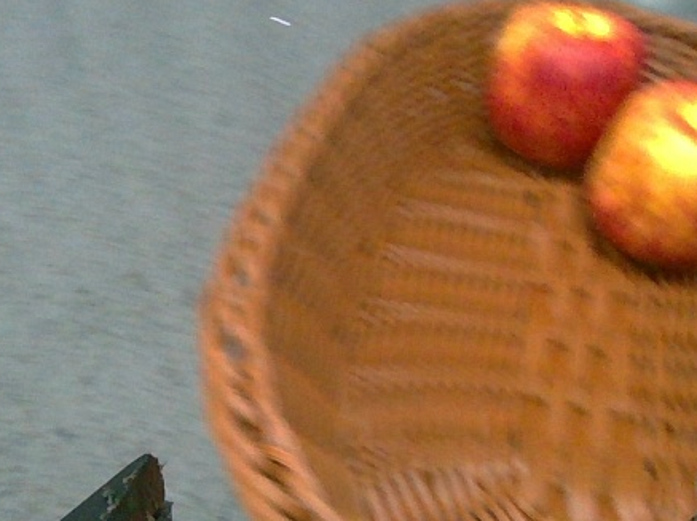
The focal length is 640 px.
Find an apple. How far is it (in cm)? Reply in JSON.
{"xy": [565, 59], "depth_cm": 27.8}
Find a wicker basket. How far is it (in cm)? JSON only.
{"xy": [466, 410], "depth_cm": 23.5}
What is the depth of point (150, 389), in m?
0.240
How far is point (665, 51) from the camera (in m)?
0.312
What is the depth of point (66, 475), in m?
0.213
